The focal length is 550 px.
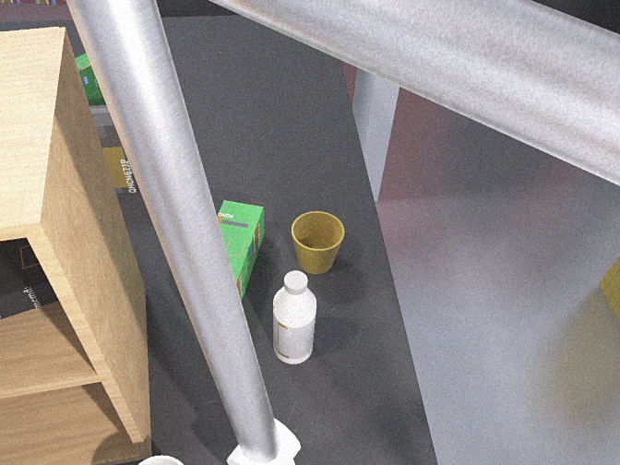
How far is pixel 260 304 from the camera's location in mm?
878

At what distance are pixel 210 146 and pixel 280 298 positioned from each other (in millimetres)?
517

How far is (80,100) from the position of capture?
1.879 ft

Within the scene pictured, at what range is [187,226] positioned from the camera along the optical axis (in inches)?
14.38

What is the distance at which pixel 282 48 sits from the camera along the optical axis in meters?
1.404

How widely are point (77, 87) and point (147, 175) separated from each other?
0.961ft

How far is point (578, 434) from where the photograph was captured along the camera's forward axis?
168.1 cm

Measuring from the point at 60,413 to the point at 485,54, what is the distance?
2.414 feet

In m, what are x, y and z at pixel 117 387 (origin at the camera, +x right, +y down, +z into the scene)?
(-0.199, 0.160, 0.555)

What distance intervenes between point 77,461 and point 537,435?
1.416 meters

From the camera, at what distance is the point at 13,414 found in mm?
721

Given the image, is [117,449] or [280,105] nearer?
[117,449]

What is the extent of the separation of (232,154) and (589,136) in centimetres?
97.2

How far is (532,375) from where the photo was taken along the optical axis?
1.800 meters

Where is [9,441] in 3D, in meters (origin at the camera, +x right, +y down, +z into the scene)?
(-0.396, 0.276, 0.698)

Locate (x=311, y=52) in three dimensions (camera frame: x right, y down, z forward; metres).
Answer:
(0.002, -0.458, 1.396)

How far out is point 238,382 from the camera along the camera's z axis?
0.492 m

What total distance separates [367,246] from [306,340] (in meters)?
0.257

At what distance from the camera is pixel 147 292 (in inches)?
34.69
